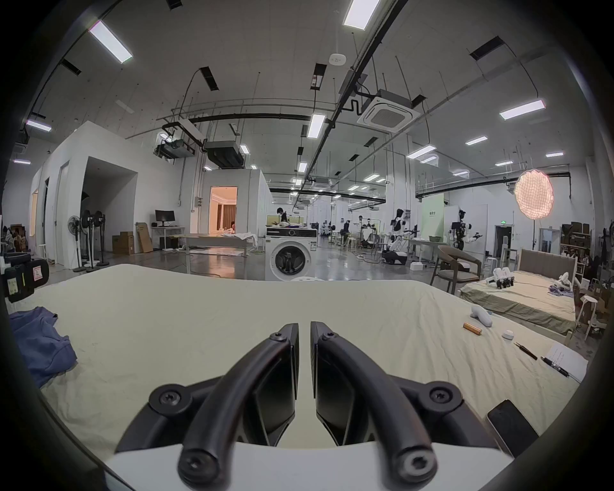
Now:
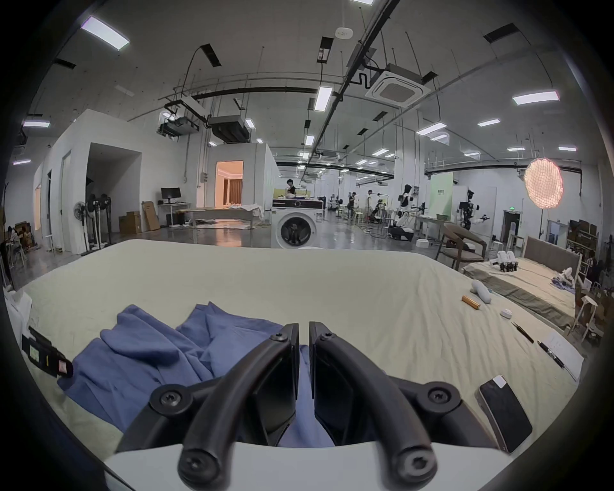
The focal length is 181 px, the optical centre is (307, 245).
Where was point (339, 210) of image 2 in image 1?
[332, 236]
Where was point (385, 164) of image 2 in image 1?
[377, 189]
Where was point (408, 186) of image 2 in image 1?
[400, 210]
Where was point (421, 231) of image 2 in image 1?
[415, 254]
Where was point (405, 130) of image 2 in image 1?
[395, 155]
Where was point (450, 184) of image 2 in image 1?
[441, 206]
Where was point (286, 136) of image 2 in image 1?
[279, 163]
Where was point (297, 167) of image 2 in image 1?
[290, 194]
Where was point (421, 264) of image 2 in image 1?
[419, 292]
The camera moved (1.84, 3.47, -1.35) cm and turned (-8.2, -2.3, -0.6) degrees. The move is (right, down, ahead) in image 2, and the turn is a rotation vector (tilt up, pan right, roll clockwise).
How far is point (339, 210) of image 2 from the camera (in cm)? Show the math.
Match in image 1: (332, 236)
Lens distortion: small
With the camera's turn undone = (332, 236) rotated by (8.2, 2.3, 0.6) degrees = (340, 210)
Disparity in x = 340 - 339 = 1 px, too small to triangulate
Depth ≈ 743.4 cm
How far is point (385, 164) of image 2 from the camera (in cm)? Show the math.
Match in image 1: (377, 189)
Lens distortion: too large to triangulate
Depth ≈ 750.1 cm
